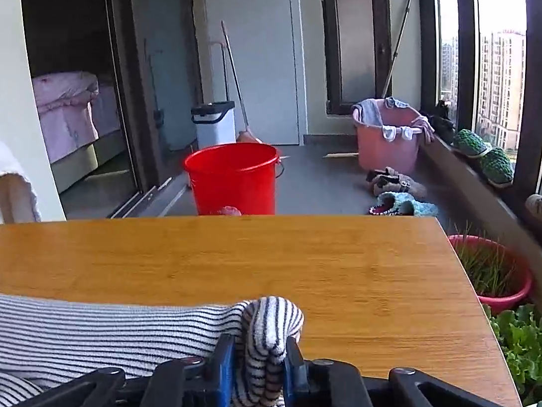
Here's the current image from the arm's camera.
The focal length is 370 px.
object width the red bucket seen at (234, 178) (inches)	12
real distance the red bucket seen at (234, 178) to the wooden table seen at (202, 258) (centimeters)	86
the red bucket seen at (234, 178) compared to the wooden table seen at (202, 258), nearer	wooden table
